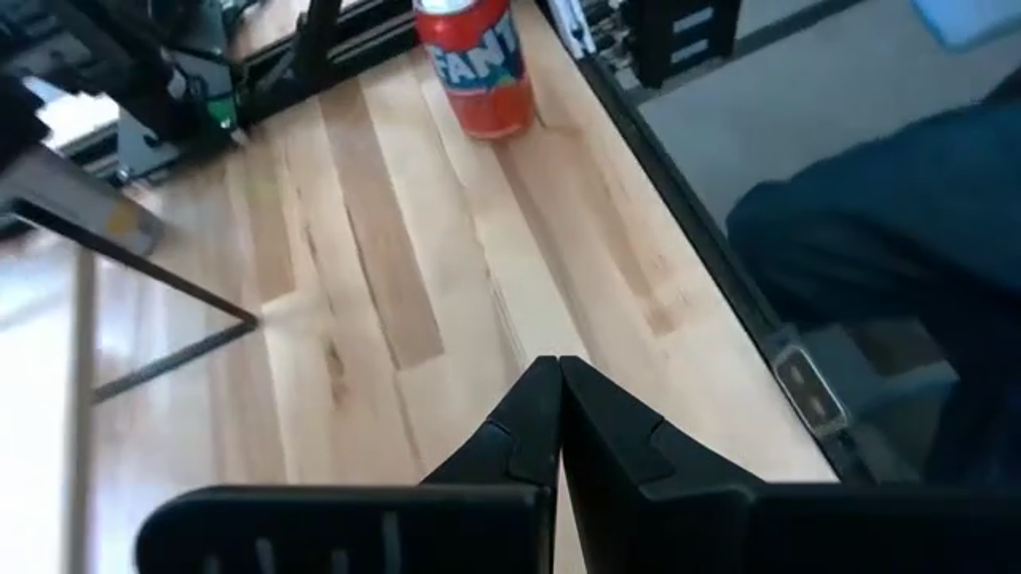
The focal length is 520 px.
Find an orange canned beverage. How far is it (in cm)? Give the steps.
Location: (477, 64)
Endpoints: (438, 75), (521, 53)
Span in pixels = √((521 - 438)² + (75 - 53)²) = 86 px
Actual span ≈ 6.0 cm
Depth = focal length × actual span / span in pixels = 520 × 6.0 / 86 = 36.3 cm
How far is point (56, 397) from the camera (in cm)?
23.5
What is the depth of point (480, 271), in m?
0.38
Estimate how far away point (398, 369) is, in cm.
36.5
